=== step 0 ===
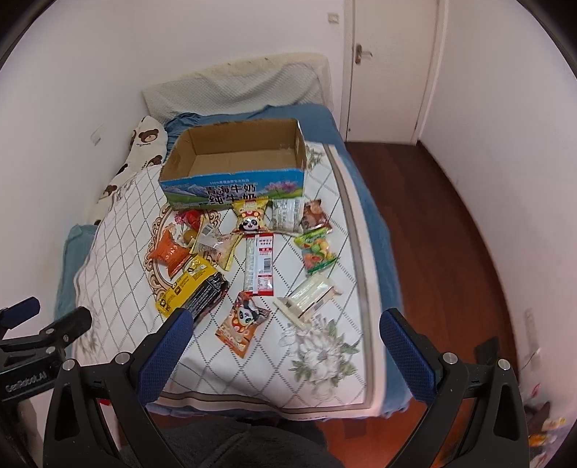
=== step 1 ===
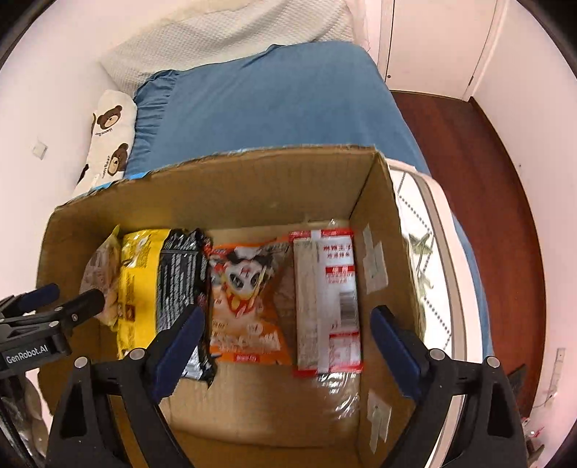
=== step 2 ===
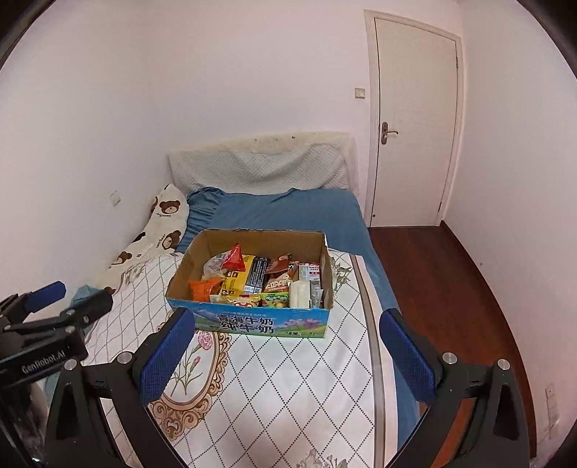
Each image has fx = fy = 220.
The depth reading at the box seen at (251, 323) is 0.39m.
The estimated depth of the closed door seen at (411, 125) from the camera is 1.44m.
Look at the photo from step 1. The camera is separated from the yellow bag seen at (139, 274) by 0.17m.
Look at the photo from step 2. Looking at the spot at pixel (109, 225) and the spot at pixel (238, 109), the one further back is the spot at pixel (238, 109).
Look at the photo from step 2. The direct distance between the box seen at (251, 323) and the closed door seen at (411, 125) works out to 1.81m.
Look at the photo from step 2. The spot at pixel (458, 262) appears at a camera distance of 1.54m.
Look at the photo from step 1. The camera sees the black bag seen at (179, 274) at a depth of 0.18m.
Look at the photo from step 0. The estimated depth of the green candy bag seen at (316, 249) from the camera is 0.44m.
